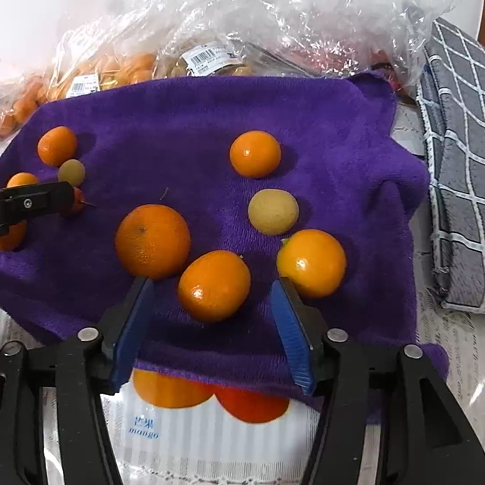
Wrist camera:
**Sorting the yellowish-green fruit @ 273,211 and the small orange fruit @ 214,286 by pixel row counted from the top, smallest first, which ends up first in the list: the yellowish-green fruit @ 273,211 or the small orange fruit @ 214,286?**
The yellowish-green fruit

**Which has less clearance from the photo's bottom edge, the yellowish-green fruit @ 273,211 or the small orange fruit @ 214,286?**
The small orange fruit

